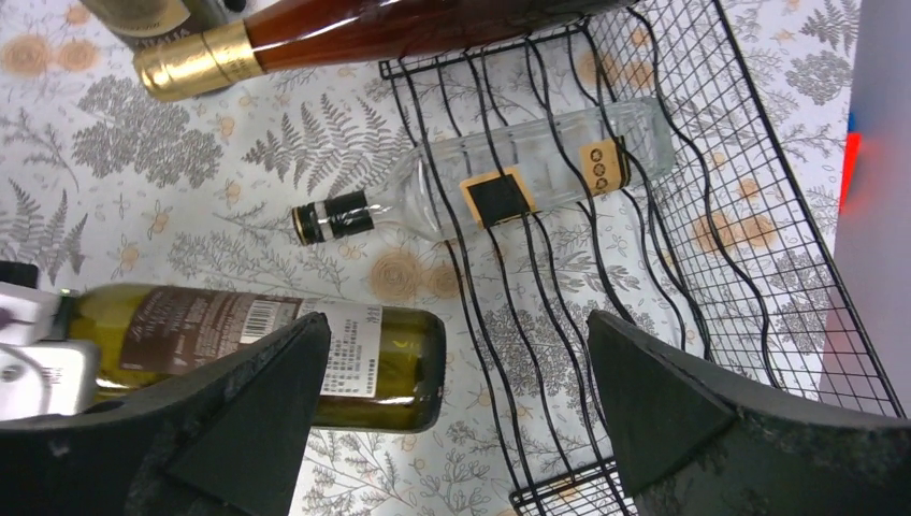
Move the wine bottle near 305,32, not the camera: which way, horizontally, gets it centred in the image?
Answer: right
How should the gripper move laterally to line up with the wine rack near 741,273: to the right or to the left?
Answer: right
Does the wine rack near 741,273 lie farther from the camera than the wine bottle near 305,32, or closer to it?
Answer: farther
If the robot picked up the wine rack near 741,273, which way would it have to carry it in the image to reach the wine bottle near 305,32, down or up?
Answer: up
